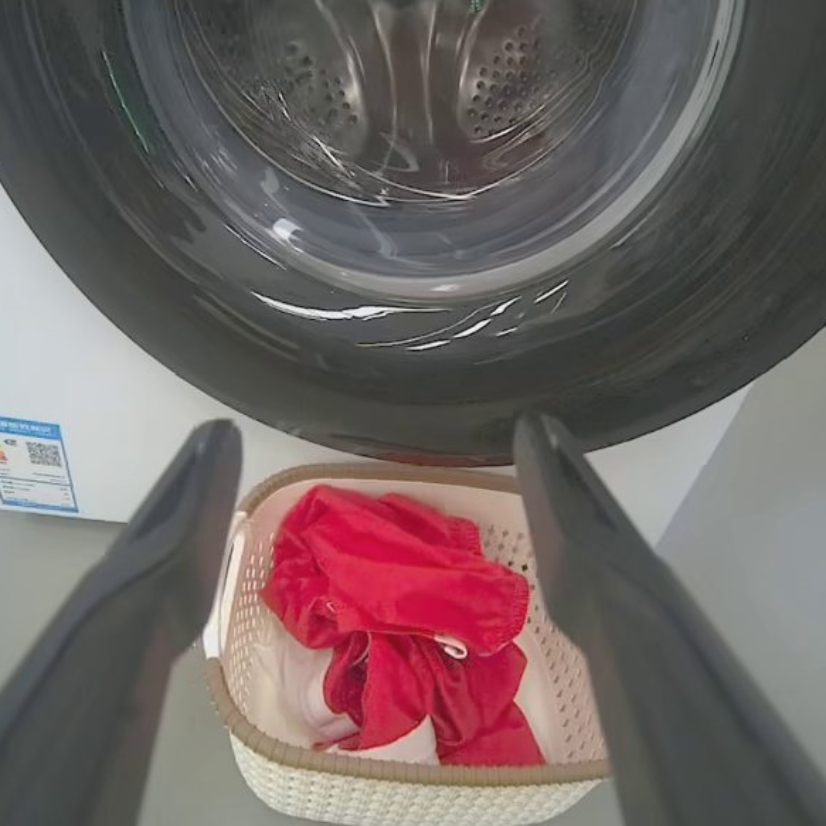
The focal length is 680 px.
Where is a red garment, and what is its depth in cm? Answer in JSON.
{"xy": [386, 583], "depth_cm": 43.7}
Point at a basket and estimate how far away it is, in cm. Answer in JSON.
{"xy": [329, 788], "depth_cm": 37.8}
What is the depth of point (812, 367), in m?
1.00
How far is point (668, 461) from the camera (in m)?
0.54
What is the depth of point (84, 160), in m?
0.38
